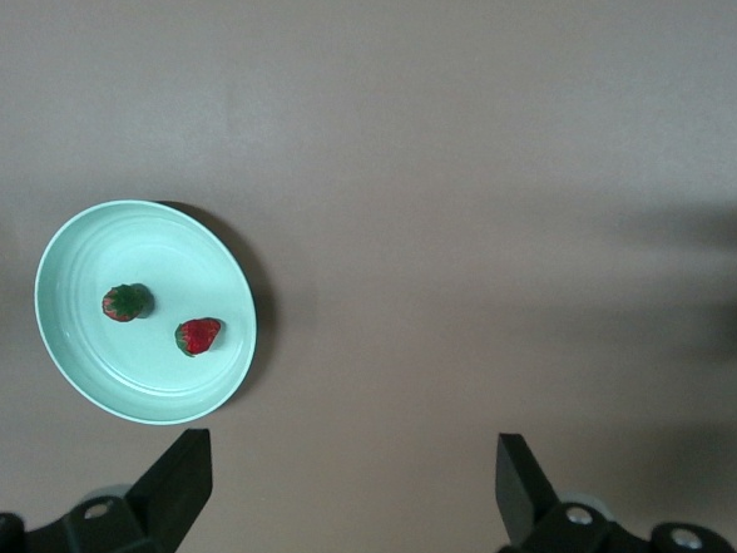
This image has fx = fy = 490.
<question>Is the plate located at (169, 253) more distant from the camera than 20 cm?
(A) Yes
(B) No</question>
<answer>(A)</answer>
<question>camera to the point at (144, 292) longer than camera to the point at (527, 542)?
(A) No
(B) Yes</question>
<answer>(B)</answer>
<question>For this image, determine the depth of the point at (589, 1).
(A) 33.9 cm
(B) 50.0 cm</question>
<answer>(A)</answer>
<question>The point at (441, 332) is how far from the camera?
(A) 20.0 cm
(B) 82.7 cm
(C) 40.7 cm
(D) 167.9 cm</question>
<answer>(C)</answer>
